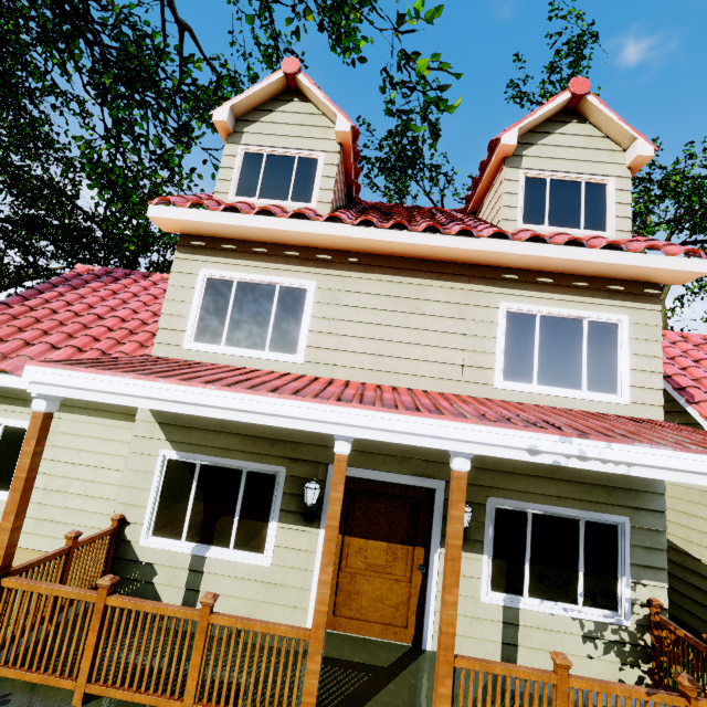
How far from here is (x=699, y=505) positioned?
6730mm

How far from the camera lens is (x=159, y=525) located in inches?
211

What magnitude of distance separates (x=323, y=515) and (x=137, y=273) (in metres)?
8.92

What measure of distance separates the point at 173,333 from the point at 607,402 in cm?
691

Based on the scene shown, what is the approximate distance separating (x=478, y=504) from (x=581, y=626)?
202 cm

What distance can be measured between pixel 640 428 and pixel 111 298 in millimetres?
10804

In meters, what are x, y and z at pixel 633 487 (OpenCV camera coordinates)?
(4.05, 1.94, 5.11)

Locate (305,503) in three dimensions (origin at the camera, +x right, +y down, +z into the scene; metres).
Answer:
(-0.68, 2.13, 5.02)

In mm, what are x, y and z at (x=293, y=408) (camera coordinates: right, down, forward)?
(-598, 543, 3512)

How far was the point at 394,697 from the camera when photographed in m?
3.93

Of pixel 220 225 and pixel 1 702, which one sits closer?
pixel 1 702

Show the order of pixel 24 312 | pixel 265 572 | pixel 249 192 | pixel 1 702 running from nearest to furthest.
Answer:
pixel 1 702 < pixel 265 572 < pixel 249 192 < pixel 24 312

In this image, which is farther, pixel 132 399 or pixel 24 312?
pixel 24 312

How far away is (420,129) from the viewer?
5.20 m

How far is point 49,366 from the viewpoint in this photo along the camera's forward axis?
3697 millimetres

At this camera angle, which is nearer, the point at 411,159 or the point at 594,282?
the point at 594,282

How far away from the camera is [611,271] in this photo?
5469 mm

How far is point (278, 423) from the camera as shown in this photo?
11.7ft

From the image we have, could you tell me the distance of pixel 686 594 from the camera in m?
6.78

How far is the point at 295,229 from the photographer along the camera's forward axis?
5.55 m

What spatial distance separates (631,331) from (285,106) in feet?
23.2

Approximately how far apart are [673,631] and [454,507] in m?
3.78

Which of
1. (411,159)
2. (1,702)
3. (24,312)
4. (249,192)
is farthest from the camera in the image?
(411,159)
